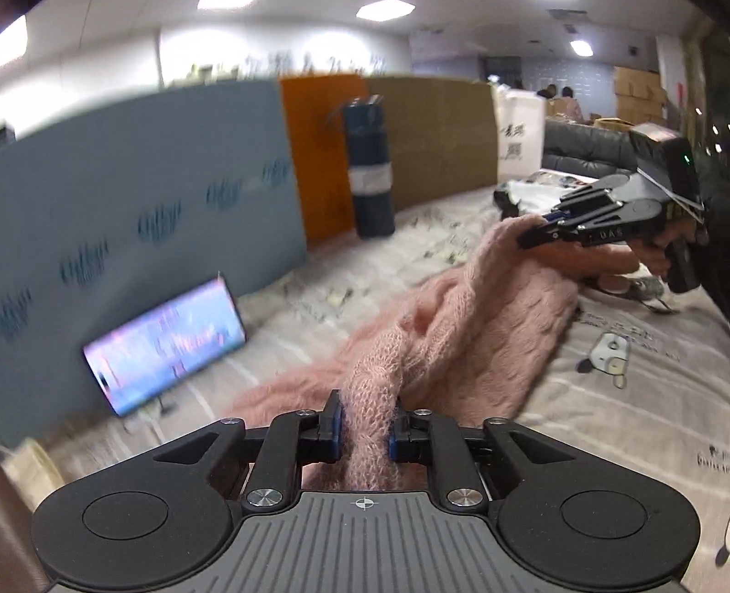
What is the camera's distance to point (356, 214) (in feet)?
1.65

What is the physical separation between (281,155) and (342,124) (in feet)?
0.39

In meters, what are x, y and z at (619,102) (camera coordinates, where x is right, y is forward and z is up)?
(2.792, 2.514, 2.203)

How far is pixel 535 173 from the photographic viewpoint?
852mm

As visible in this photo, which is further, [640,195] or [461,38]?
[461,38]

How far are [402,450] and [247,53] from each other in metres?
4.32

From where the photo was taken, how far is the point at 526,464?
0.216 feet

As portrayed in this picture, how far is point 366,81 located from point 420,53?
226.62 inches

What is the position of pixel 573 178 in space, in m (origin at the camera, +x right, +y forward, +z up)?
(0.514, 0.698, 0.301)

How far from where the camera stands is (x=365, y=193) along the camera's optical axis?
47.6 centimetres

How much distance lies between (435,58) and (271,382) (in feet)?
20.56

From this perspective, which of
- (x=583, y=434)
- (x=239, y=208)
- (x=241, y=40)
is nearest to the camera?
(x=583, y=434)

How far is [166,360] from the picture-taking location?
25.4 centimetres

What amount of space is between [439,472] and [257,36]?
4486 mm

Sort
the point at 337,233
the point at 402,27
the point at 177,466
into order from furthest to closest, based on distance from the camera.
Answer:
the point at 402,27
the point at 337,233
the point at 177,466

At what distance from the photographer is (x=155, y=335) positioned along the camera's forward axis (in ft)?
0.82

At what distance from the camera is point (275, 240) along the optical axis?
1.311 ft

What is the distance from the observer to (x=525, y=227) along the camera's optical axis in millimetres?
275

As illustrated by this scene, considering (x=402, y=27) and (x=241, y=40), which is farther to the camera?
(x=402, y=27)

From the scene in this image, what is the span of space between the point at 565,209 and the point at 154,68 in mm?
3903

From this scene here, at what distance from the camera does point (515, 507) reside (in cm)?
5.1

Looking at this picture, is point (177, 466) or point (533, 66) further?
point (533, 66)

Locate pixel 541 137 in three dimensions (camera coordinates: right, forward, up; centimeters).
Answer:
(49.7, 80.3, 45.9)
